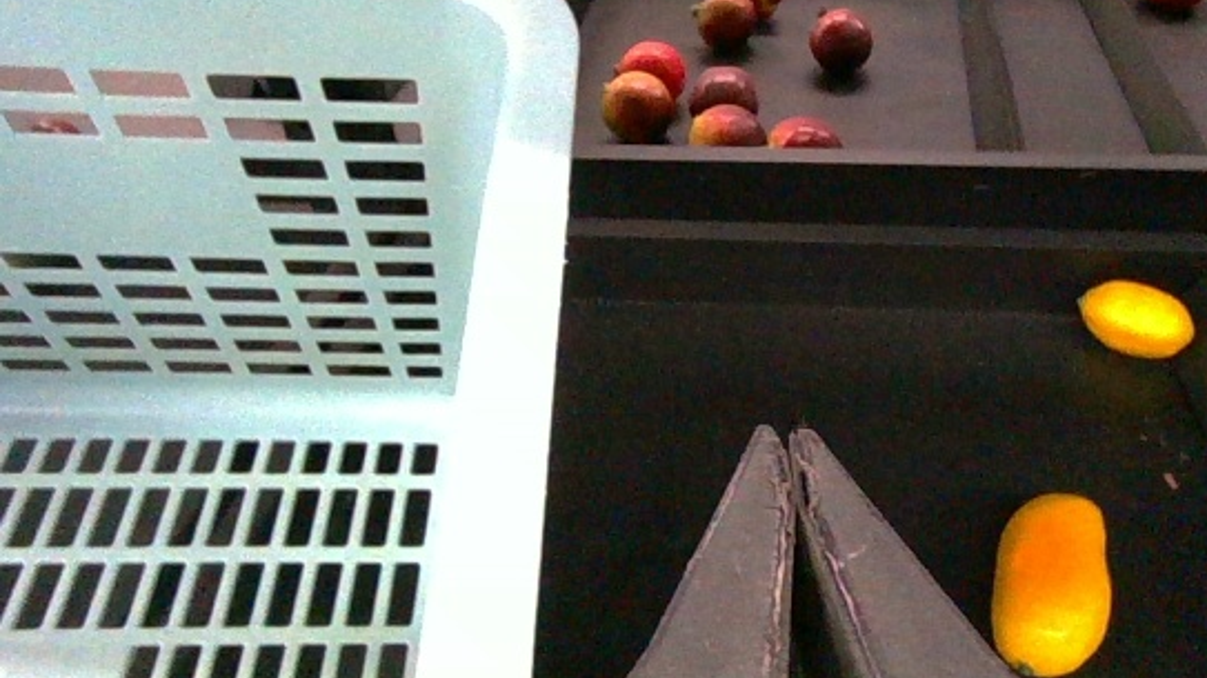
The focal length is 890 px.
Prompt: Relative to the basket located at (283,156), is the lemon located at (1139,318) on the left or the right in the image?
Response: Right.

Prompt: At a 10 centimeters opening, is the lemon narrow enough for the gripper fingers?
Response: Yes.

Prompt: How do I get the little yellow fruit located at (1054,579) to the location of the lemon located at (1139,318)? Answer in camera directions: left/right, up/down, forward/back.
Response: 13.6 centimeters to the right; 14.0 centimeters up; 18.0 centimeters forward.

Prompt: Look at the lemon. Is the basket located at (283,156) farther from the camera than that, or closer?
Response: Closer.

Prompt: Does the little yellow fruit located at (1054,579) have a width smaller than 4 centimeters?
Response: No.

